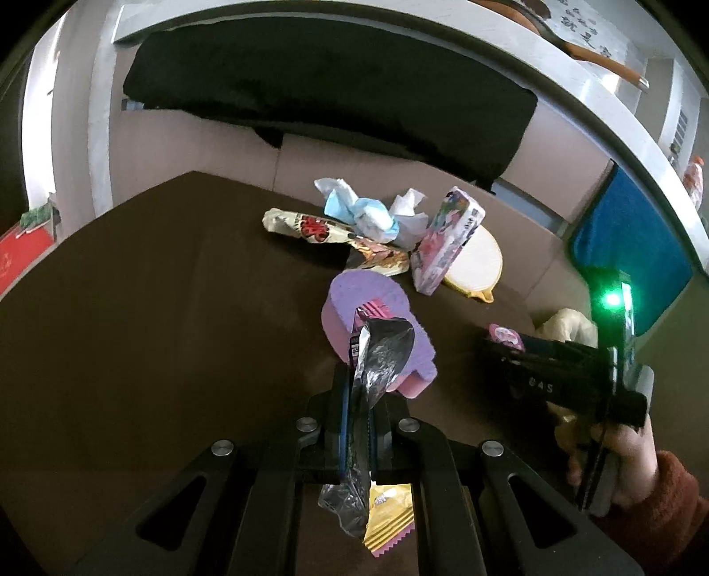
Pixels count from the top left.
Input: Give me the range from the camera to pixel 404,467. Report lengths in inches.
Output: 2.5 inches
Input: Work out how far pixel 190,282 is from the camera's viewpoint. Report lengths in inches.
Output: 7.9 inches
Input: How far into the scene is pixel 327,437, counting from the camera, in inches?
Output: 2.9 inches
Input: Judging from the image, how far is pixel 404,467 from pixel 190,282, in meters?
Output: 0.213 meters
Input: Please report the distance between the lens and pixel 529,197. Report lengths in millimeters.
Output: 309 millimeters
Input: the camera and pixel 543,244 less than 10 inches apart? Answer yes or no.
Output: No
